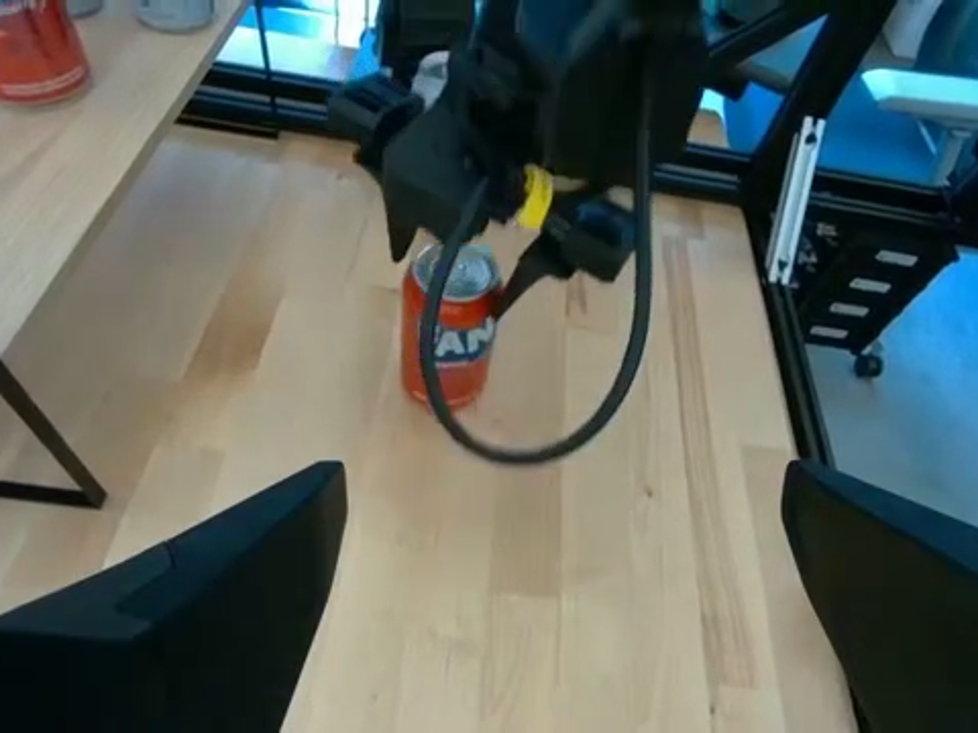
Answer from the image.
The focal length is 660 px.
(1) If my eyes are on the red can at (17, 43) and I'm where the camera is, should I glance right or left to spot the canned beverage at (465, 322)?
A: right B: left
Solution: A: right
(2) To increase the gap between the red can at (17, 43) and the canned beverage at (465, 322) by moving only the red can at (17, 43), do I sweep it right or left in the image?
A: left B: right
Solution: A: left
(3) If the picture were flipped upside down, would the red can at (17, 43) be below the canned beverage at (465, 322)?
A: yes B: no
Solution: A: yes
